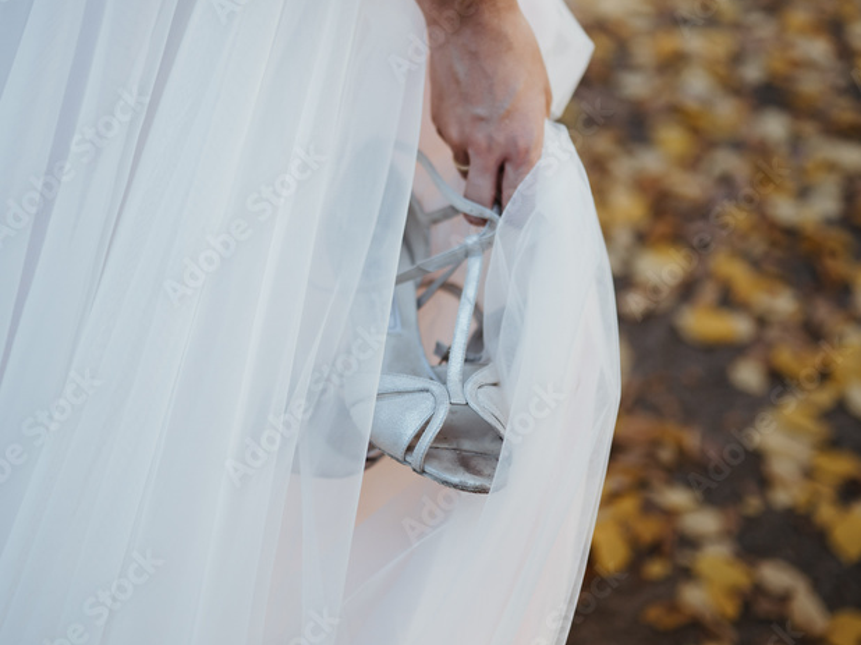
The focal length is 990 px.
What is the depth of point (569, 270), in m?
0.552
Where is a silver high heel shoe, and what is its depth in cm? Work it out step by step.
Position in the image: (454, 386)
Opposite edges: (421, 152), (443, 484)
Apparent span = sqrt((443 - 421)^2 + (484 - 152)^2) = 333 px
Physical span: about 19.0 cm
Depth = focal length * physical span / apparent span = 990 * 19.0 / 333 = 56.5 cm
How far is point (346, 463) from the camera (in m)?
0.536
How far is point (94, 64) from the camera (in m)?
0.517
